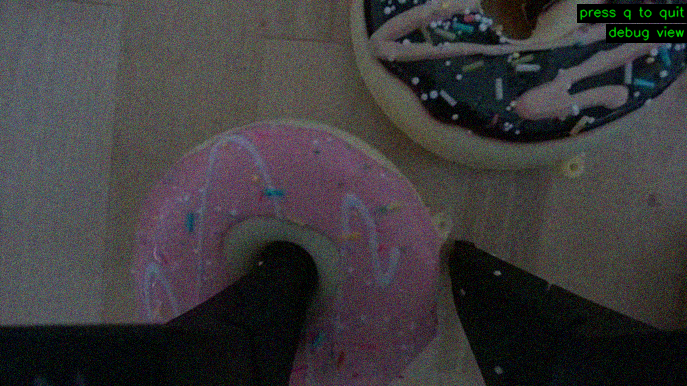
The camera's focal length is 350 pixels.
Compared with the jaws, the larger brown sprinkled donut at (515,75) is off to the right.
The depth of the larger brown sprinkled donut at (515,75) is 7.3cm.
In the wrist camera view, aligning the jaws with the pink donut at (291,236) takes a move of 2.3cm to the left and 1.9cm up.
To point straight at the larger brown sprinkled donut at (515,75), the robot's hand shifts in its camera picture up.
